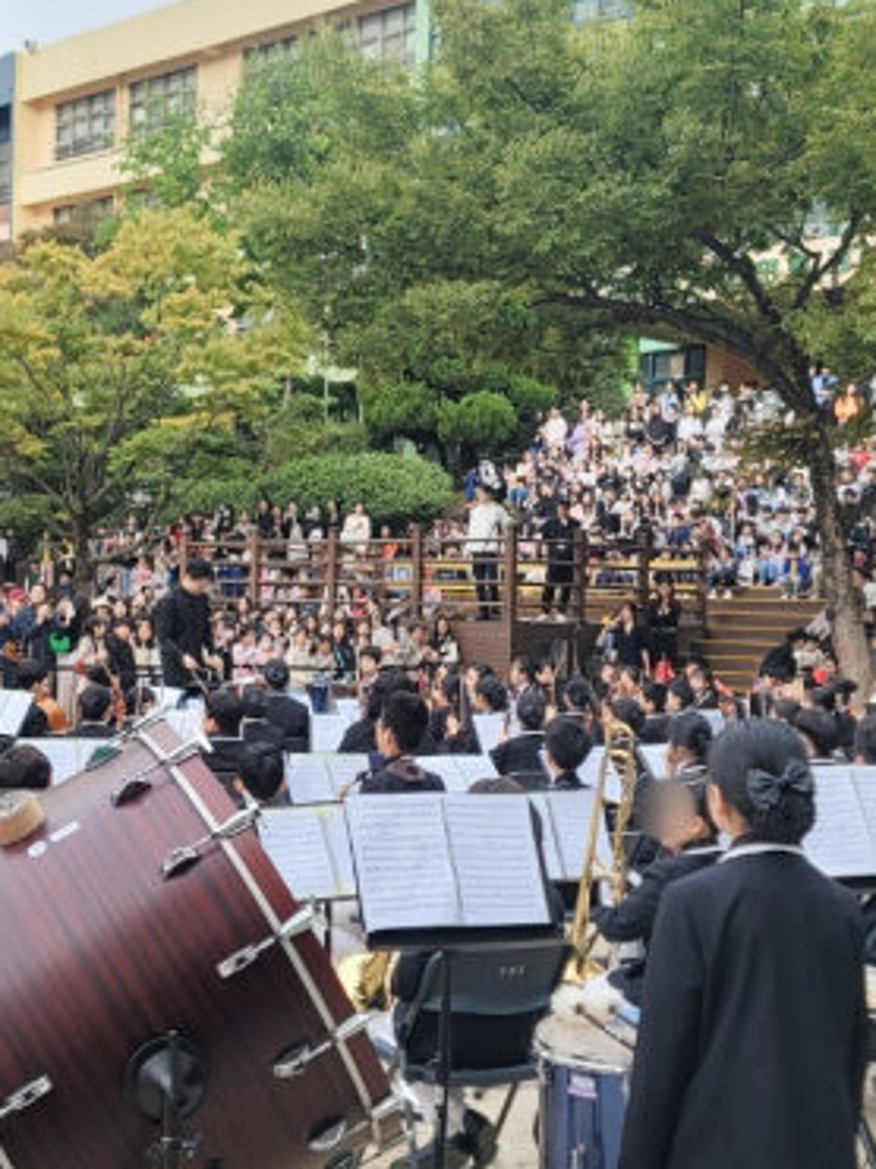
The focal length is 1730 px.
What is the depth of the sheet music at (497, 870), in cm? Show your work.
Opposite edges: (488, 794), (508, 930)
Physical size ≈ 38.0 cm
Size in pixels = √((508 − 488)² + (930 − 794)²) = 137 px
Depth = focal length × physical size / size in pixels = 1730 × 38.0 / 137 = 479.9 cm
